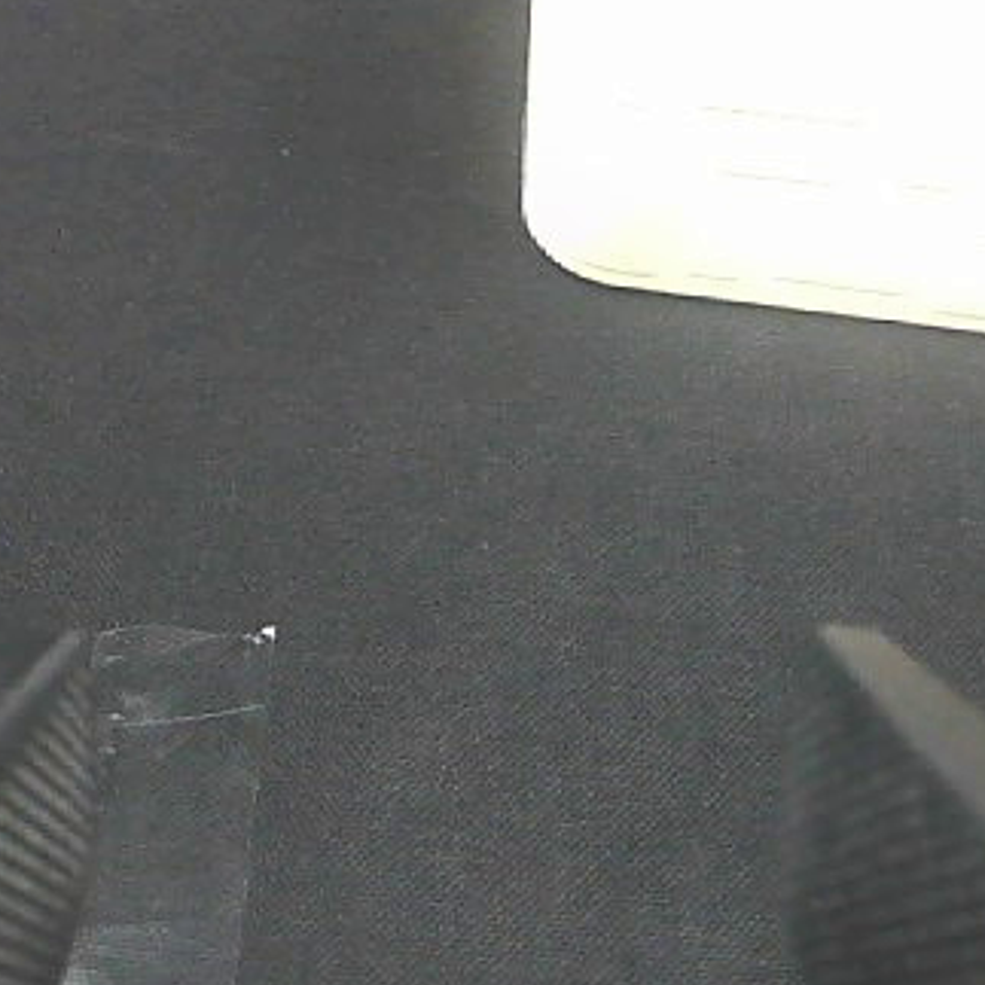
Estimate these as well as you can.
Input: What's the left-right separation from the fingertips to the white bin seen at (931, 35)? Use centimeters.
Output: 12cm to the right
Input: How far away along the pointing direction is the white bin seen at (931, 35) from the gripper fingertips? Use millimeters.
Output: 271mm
